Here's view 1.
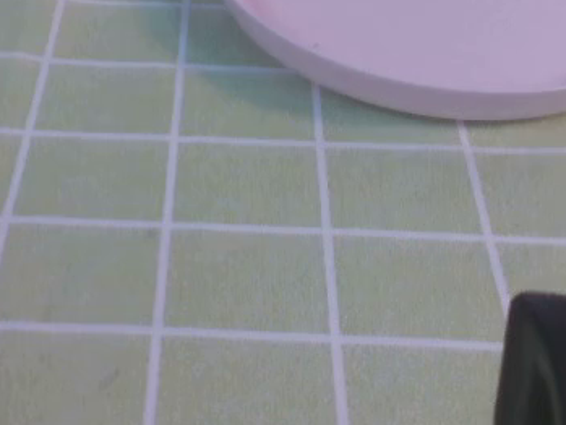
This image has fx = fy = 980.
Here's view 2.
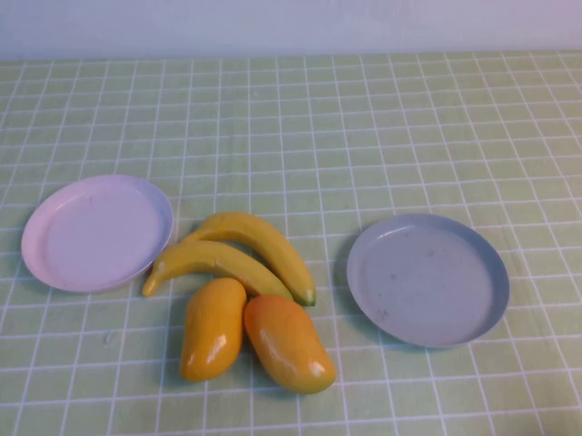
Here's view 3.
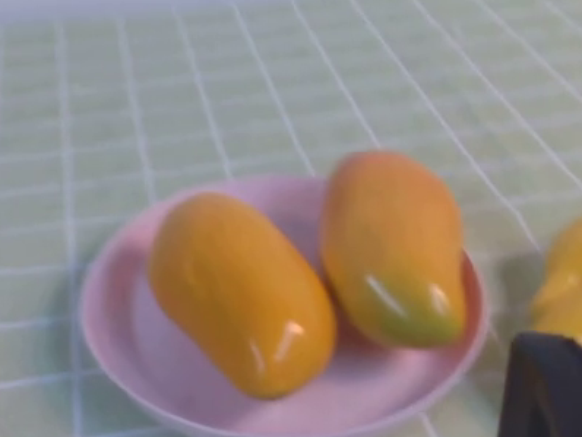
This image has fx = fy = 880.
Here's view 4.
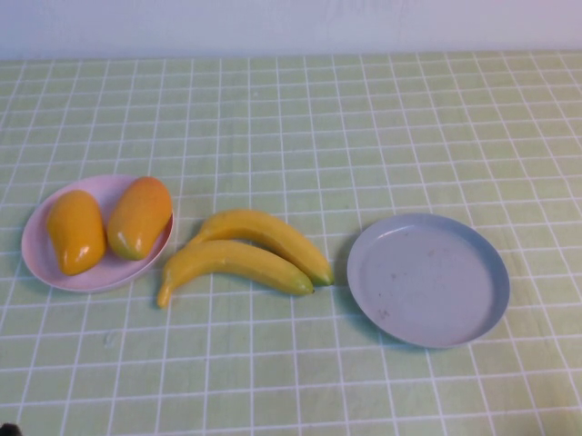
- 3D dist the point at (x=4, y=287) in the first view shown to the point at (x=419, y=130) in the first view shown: 14.6 centimeters
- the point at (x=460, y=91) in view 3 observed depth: 61.2 centimeters
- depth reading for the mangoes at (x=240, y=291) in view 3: 36.2 centimeters
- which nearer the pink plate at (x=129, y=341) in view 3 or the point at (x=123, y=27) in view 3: the pink plate at (x=129, y=341) in view 3
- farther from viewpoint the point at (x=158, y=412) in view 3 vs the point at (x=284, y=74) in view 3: the point at (x=284, y=74) in view 3
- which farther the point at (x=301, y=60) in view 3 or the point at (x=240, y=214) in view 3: the point at (x=301, y=60) in view 3
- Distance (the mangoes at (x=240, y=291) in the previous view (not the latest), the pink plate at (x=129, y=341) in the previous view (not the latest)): 7.8 centimeters
